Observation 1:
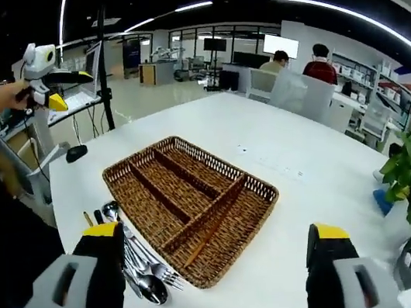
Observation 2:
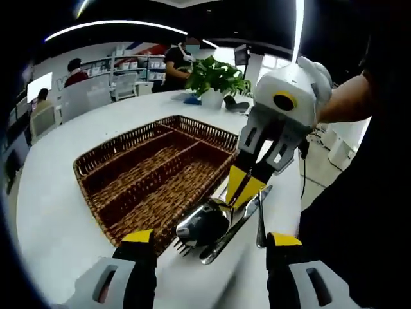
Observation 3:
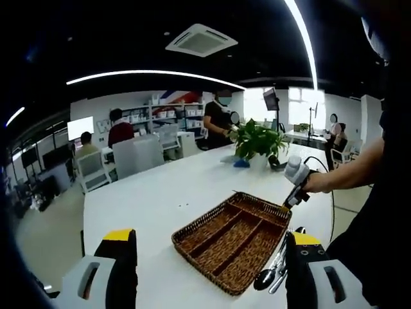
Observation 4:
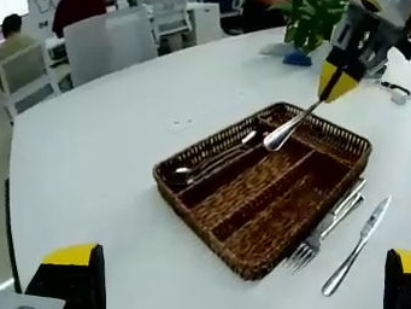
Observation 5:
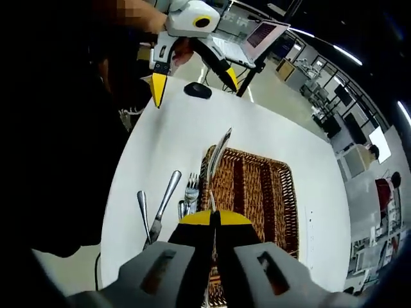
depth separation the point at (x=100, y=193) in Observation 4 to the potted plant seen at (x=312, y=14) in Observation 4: 0.21 m
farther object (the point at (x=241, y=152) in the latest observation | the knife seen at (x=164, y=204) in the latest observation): The point at (x=241, y=152) in the latest observation
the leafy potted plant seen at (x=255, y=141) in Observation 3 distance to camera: 0.78 m
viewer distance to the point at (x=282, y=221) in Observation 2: 0.27 m
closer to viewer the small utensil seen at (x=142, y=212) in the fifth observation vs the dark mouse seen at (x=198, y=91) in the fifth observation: The small utensil
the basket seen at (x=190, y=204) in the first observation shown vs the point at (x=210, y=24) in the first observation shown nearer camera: The basket seen at (x=190, y=204) in the first observation shown
